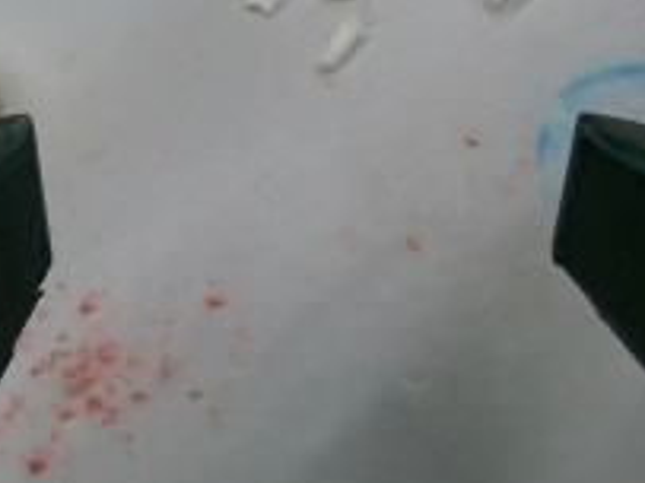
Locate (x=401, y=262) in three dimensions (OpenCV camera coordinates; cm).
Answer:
(1.7, 0.4, 14.9)

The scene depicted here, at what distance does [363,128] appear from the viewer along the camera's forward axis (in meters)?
0.17

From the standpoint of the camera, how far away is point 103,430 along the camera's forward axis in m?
0.14

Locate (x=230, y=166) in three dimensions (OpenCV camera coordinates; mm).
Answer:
(-24, -19, 174)

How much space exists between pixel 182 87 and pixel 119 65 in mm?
28

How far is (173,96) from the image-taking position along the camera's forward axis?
7.55 inches

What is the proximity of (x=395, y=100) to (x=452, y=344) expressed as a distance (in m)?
0.07

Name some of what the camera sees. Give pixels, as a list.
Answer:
- faint blue ring (643, 93)

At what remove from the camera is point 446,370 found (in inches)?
5.34

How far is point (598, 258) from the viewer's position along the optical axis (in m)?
0.10

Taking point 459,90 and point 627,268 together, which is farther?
point 459,90

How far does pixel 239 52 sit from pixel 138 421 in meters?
0.11

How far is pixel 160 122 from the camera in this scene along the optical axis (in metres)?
0.19

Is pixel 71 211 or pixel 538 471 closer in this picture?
pixel 538 471

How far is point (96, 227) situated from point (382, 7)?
0.10 m

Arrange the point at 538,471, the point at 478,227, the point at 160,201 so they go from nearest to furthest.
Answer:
the point at 538,471 → the point at 478,227 → the point at 160,201

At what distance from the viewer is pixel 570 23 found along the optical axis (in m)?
0.17

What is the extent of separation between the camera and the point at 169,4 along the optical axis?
0.704 ft
